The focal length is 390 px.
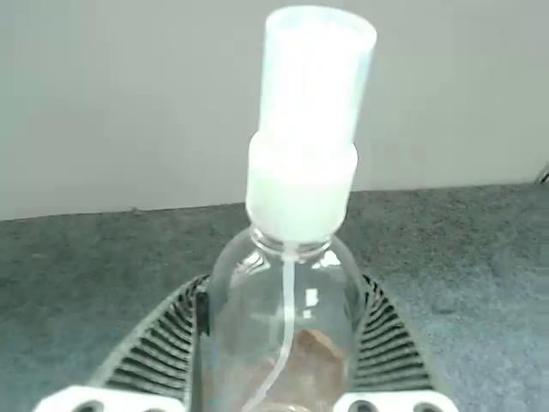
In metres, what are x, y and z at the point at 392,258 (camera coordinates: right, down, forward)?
(0.093, 0.045, 0.334)

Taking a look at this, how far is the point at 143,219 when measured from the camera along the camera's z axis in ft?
1.148

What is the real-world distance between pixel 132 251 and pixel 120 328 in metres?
0.068

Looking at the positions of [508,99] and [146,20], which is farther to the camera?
[508,99]

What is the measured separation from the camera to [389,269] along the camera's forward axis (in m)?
0.326

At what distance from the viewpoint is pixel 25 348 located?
26.6cm

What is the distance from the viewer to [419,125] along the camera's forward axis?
339 mm

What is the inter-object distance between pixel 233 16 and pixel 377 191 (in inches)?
8.56

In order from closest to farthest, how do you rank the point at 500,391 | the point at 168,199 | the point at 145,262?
the point at 500,391, the point at 145,262, the point at 168,199

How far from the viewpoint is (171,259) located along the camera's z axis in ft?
1.055

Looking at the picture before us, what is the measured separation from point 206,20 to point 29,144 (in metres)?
0.167

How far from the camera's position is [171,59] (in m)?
0.263

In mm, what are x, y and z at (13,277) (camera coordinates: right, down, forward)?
(-212, 56, 303)

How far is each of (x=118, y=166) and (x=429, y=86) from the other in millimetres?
261

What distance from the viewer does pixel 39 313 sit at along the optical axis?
284mm

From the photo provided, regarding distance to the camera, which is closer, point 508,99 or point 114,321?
point 114,321

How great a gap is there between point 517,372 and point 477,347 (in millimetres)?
29

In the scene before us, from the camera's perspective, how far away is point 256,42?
26.2 centimetres

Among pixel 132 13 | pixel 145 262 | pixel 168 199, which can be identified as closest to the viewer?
pixel 132 13

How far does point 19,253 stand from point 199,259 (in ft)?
0.482

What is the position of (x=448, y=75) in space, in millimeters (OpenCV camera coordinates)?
(128, -103, 304)

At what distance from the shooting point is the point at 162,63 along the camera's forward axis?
26.4 centimetres
